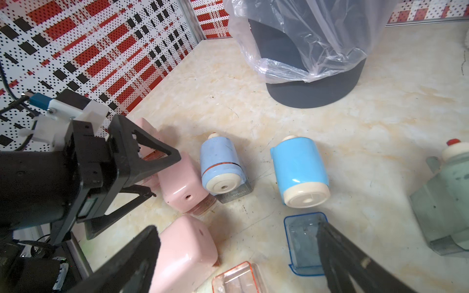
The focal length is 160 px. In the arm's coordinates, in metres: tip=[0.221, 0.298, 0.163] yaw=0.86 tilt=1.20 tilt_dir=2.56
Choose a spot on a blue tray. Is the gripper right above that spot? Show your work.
Blue tray: at (302, 243)
Spot straight below the gripper: (275, 269)
Error right in the picture ≈ 0.038 m
Error up in the picture ≈ 0.025 m
Picture right, in the arm's axes = (cos(yaw), sin(yaw)) = (cos(0.86), sin(0.86)) = (0.652, 0.758)
Picture up, in the arm's axes = (-sin(yaw), cos(yaw)) = (-0.758, 0.652)
Move = error right × picture right + error up × picture up = 0.038 × (0.652, 0.758) + 0.025 × (-0.758, 0.652) = (0.006, 0.045) m
New position = tip + move = (0.221, 0.298) + (0.006, 0.045) = (0.227, 0.343) m
Distance to move = √(0.006² + 0.045²) = 0.045 m
Lined up (within 0.02 m)? 0.045 ≥ 0.02, so no
